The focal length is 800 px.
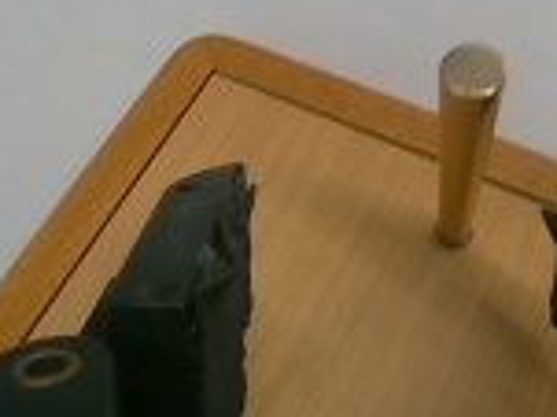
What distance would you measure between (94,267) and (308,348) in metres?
0.042

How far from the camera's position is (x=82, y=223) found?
0.509 feet

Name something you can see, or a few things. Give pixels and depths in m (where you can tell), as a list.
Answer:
- board (389, 389): 0.137 m
- brass peg (466, 138)

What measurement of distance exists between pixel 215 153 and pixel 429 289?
1.97 inches

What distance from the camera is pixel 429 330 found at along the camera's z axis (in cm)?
14.2

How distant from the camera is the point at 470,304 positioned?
14.3 centimetres

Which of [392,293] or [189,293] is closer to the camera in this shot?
[189,293]

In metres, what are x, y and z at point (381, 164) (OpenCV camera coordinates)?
(0.021, -0.009, 0.158)

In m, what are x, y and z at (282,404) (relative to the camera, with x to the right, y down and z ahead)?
(0.001, 0.033, 0.137)

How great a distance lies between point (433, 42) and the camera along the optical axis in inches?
6.88

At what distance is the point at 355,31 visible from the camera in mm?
177

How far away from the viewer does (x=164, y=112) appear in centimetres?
16.7

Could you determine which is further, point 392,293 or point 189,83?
point 189,83

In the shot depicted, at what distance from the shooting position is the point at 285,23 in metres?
0.179

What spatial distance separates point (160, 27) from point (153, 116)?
1.01 inches

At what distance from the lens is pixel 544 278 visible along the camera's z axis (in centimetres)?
14.5

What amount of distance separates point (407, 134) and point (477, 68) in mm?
72
